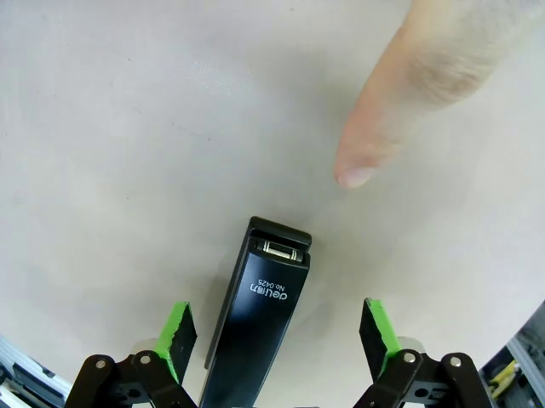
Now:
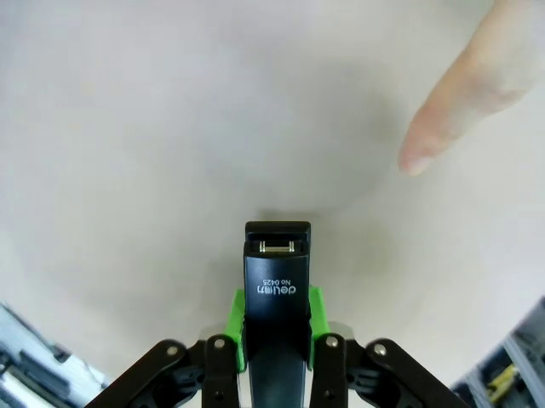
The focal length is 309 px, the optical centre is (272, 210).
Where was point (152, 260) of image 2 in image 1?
[113, 284]
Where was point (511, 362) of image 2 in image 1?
[512, 358]
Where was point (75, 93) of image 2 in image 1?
[26, 116]
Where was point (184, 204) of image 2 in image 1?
[136, 228]
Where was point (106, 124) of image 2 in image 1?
[55, 146]
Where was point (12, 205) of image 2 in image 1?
out of view
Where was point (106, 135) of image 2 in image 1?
[57, 158]
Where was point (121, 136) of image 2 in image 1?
[70, 158]
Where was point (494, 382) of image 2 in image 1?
[495, 379]
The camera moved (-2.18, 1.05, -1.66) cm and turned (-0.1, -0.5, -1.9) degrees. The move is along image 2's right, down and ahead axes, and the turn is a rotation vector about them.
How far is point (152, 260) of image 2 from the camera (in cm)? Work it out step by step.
Match in image 1: (113, 284)
Lens distortion: too large to triangulate
Depth: about 19.3 cm
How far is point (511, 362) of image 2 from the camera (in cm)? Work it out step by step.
Match in image 1: (512, 358)
Lens distortion: too large to triangulate
Depth: about 117.8 cm
